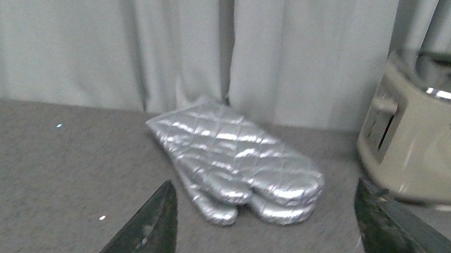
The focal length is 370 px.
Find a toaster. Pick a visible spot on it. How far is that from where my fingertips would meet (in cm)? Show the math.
Where the fingertips would meet: pixel (262, 183), depth ~ 10.2 cm
Toaster: pixel (440, 141), depth ~ 47.4 cm
Ahead = object depth - fingertip depth = 47.4 - 10.2 = 37.2 cm
Right of the fingertips ~ 26.8 cm
Down from the fingertips ~ 1.3 cm
Distance = sqrt(ahead**2 + right**2 + down**2) = sqrt(37.2**2 + 26.8**2 + 1.3**2) = 45.9 cm
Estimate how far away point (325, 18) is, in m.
0.59
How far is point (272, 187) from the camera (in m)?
0.48
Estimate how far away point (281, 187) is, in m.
0.48
